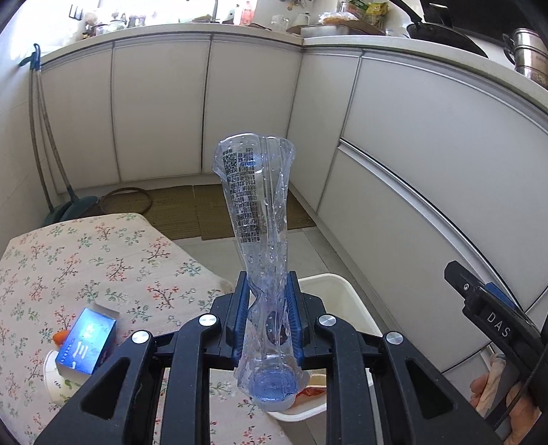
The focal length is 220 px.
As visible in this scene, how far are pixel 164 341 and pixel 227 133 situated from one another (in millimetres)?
967

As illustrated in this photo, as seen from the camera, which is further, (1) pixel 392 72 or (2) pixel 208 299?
(1) pixel 392 72

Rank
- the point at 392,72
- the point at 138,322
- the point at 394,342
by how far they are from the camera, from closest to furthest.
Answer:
1. the point at 394,342
2. the point at 138,322
3. the point at 392,72

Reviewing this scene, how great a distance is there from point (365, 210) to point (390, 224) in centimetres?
10.3

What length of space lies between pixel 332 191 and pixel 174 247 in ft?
1.83

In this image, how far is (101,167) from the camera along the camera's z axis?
74.5cm

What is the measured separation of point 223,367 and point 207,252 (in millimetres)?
717

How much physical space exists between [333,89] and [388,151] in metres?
0.33

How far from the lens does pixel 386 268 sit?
0.55 m

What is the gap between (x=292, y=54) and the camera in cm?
76.2

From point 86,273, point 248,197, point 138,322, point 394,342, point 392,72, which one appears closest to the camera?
point 394,342

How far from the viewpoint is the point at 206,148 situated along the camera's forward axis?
92.1 cm

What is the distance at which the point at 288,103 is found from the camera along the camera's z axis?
91.4 centimetres

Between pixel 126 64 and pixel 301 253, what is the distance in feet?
3.33

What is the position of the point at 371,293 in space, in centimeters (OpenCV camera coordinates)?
(31.5, 22.7, 64.3)

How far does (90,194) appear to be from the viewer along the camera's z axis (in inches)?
31.22

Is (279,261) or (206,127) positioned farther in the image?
(206,127)

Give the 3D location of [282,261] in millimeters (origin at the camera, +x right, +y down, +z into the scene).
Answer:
(4, 18, 99)

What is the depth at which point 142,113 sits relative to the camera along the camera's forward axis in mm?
699

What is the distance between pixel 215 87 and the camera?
0.76 meters

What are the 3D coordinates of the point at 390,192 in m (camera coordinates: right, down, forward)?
(0.305, -0.078, 0.523)

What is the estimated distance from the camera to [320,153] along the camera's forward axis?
0.80 meters

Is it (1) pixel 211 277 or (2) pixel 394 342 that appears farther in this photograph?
(1) pixel 211 277
